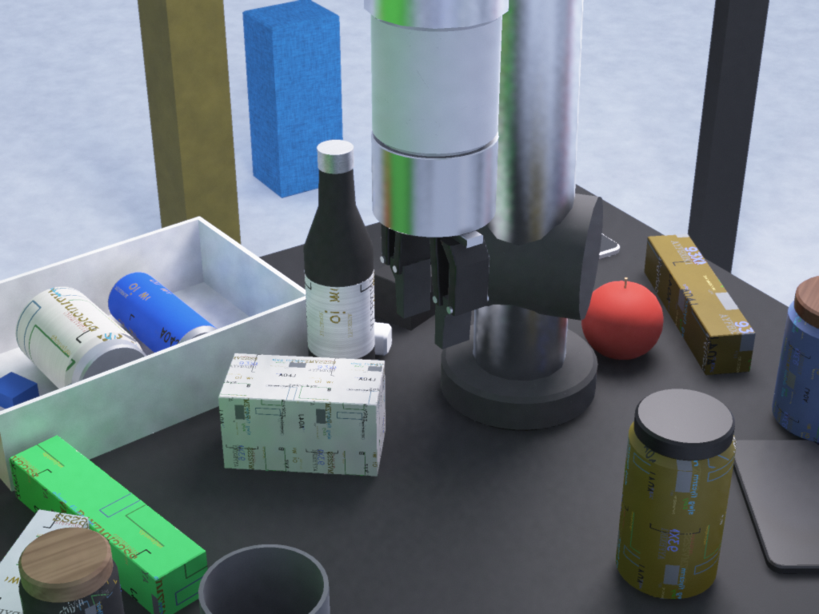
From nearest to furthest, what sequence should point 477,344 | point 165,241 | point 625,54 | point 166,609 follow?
point 166,609 → point 477,344 → point 165,241 → point 625,54

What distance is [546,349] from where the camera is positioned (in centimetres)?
115.7

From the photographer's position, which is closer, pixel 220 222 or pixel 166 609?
pixel 166 609

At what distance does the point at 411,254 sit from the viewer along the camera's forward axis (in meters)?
0.851

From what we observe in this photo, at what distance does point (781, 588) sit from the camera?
99.5cm

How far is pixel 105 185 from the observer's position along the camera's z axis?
3.159 metres

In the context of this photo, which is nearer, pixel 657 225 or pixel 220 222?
pixel 220 222

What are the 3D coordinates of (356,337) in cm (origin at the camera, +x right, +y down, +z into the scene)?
(-4.6, 2.7, 117.7)

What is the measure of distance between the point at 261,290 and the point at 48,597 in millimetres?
522

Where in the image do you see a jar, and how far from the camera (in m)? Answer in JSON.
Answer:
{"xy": [69, 574], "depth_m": 0.805}

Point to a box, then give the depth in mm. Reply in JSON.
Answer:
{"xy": [303, 414], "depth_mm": 1082}

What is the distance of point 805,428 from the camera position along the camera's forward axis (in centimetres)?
113.8

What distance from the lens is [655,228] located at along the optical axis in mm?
2974

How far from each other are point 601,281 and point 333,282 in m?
0.356

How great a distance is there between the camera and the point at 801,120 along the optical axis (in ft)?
11.462

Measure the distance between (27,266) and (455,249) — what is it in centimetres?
219.4

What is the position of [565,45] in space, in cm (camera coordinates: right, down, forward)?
(11.5, -19.3, 99.2)

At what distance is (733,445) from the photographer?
0.938 metres

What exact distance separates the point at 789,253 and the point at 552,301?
1.901 metres
